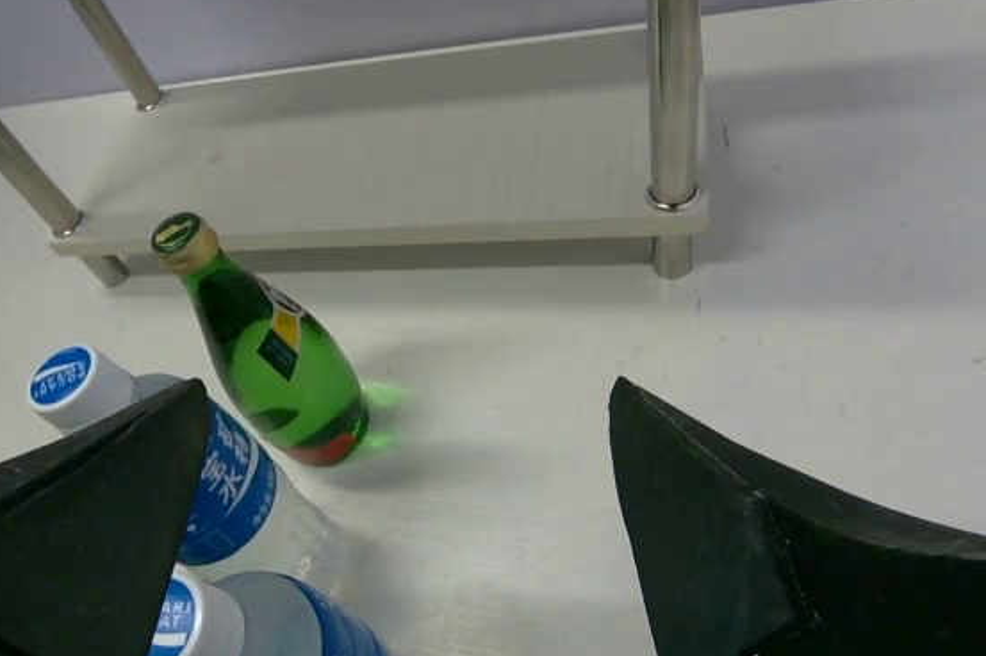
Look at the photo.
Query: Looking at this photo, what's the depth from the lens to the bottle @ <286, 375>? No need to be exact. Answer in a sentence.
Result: By my estimate, the bottle @ <286, 375> is 37 cm from the camera.
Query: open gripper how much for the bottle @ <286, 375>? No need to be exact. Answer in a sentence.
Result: The real-world width of the bottle @ <286, 375> is close to 5 cm.
